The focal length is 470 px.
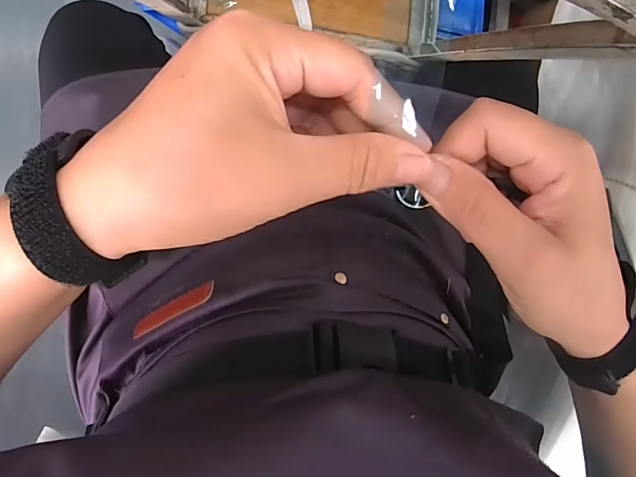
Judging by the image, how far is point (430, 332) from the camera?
0.30 m

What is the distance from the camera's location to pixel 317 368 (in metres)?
0.25

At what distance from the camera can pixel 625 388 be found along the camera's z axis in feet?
0.59

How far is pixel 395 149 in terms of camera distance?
0.16 m

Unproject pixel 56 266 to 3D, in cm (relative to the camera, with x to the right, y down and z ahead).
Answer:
(-8.7, 0.9, 13.8)

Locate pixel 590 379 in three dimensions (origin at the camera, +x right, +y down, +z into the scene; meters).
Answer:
(0.134, 0.063, 0.186)

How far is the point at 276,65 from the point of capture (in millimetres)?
138

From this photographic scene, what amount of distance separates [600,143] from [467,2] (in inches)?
11.44

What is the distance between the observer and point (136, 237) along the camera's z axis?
0.455ft

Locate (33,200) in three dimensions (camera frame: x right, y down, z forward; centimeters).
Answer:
(-9.3, -1.3, 13.2)

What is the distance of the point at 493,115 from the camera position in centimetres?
16.4

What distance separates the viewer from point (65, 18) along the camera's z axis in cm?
42.3

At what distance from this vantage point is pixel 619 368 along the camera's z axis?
17.7 cm
